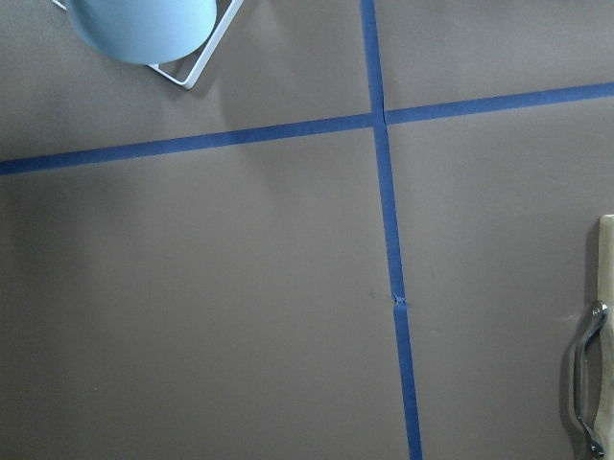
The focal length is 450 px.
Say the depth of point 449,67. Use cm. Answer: It's 31.4 centimetres away.
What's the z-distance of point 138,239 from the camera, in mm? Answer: 329 millimetres, roughly.
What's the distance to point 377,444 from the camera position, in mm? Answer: 340 millimetres, roughly.
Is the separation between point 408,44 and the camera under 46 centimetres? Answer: yes
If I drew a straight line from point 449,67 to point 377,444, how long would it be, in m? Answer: It's about 0.283 metres.
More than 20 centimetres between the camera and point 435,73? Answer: yes
